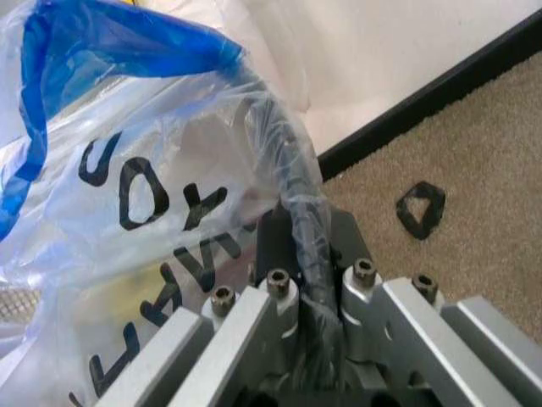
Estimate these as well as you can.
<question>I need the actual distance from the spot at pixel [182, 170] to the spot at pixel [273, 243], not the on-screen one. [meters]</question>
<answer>about 0.043 meters</answer>
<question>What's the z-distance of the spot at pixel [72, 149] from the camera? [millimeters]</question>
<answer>about 107 millimeters</answer>
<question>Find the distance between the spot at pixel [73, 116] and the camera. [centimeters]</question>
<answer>about 10.3 centimeters</answer>
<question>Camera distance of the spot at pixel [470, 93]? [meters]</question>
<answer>about 0.420 meters</answer>
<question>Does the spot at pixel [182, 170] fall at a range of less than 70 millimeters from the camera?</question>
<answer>nope</answer>
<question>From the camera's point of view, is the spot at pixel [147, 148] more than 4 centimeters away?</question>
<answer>yep</answer>
